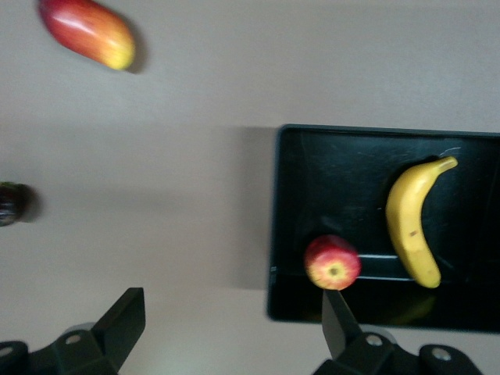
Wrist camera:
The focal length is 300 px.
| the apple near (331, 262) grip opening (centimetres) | 7.5 |
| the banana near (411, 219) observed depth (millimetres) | 398 |
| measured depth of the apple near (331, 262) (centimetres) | 39.2 |
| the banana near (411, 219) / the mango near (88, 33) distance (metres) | 0.458 |
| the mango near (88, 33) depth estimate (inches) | 13.6 |
